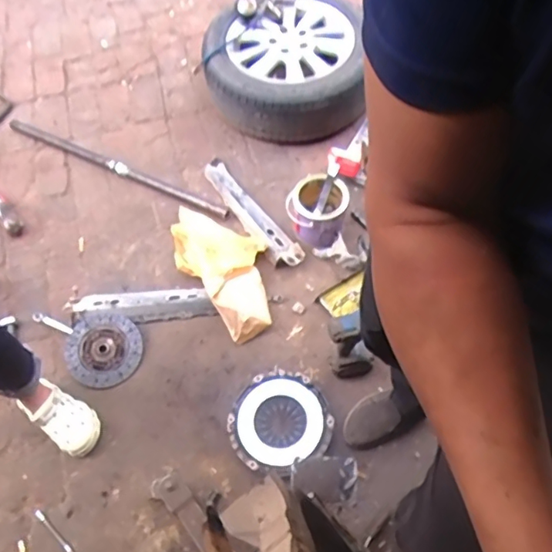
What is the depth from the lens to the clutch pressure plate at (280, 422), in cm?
132.7
